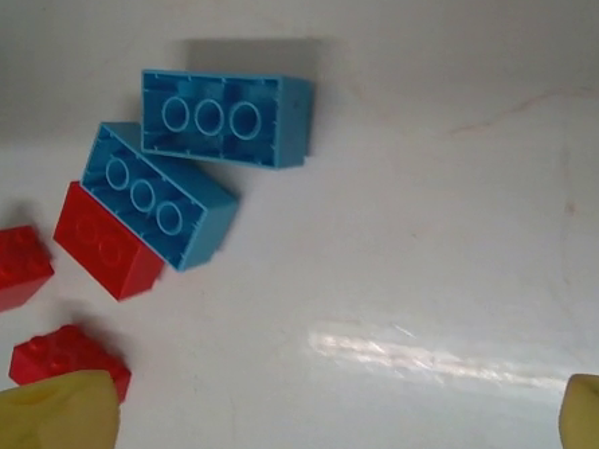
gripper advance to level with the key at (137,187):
not in this picture
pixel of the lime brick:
lime brick not found
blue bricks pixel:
(230,117)
